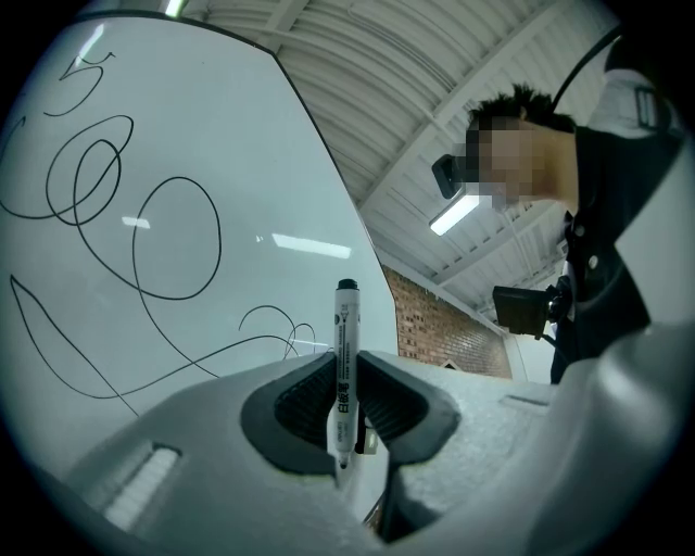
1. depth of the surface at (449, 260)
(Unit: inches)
About 92.4 inches from the camera.
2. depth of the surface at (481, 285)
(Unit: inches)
About 104.3 inches from the camera.
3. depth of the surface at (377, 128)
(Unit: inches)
About 46.7 inches from the camera.
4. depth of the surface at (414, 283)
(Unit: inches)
About 81.8 inches from the camera.
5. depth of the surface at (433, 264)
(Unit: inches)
About 96.3 inches from the camera.
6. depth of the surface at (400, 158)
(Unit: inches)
About 47.8 inches from the camera.
